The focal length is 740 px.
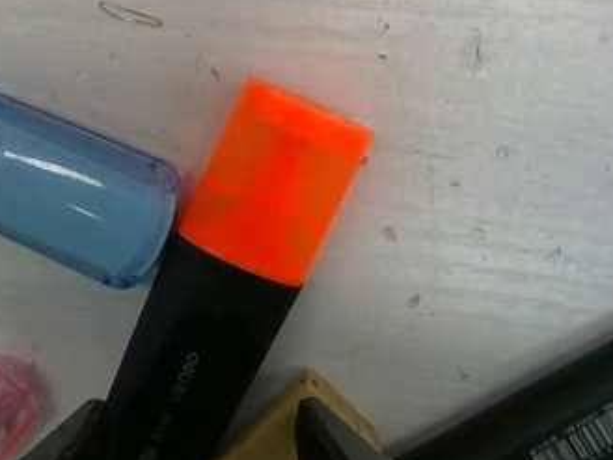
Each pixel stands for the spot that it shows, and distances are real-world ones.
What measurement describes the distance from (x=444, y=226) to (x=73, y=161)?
0.245 ft

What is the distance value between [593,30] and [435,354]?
69 millimetres

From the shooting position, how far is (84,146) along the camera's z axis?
136 mm

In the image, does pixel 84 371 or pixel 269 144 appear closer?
pixel 269 144

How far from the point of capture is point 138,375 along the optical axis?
14.4cm

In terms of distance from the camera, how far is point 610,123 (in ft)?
0.500

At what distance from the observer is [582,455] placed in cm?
15.2

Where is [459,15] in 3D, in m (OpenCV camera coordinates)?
(0.028, -0.040, 0.147)

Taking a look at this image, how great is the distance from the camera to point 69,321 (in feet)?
0.506

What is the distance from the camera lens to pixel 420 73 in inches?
5.86

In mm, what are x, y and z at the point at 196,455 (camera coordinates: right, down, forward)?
(-23, 48, 150)

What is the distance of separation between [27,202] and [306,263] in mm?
54

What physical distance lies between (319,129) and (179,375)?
2.16 inches

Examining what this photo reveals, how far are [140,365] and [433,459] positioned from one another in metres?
0.064

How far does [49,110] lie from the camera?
5.73 inches

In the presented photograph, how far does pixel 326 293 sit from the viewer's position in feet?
0.512

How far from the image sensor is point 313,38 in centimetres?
14.6

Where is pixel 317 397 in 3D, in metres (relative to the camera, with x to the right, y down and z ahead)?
(0.002, 0.035, 0.151)

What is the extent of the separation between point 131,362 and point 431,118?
7.7 cm
